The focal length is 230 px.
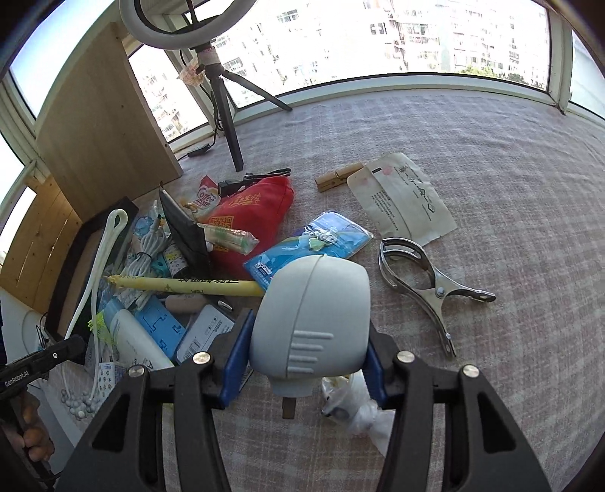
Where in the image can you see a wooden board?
[102,114]

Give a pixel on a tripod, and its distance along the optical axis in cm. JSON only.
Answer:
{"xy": [227, 114], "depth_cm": 30.2}

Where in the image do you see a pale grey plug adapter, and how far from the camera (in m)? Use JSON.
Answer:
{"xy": [314, 303], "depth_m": 0.090}

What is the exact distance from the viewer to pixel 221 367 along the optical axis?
72 millimetres

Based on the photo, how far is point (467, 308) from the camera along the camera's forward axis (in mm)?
150

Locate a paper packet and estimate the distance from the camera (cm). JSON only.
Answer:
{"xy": [401, 197], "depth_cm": 19.7}

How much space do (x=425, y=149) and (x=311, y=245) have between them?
0.203 meters

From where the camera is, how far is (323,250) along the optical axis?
0.661ft

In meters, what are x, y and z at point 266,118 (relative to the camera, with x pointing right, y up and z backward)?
(-0.078, 0.281, -0.427)

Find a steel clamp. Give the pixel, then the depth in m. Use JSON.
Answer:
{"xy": [440, 292], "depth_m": 0.148}

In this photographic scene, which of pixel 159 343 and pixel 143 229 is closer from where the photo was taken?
pixel 159 343

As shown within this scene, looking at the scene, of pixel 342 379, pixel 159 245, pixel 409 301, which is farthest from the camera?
pixel 159 245

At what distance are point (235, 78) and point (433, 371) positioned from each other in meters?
0.438

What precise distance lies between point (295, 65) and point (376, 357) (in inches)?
20.19

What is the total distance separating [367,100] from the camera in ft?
1.174

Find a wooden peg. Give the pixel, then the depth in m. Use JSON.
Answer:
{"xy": [338, 176], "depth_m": 0.251}

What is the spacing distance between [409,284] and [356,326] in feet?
0.365

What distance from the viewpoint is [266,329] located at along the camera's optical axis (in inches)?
3.54

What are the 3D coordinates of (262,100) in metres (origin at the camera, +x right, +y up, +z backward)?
(-0.090, 0.339, -0.433)

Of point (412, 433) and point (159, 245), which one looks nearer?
point (412, 433)

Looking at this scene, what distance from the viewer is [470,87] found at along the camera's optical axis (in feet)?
0.990

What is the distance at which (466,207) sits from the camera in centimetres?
19.4

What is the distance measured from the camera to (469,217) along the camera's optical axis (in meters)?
0.188
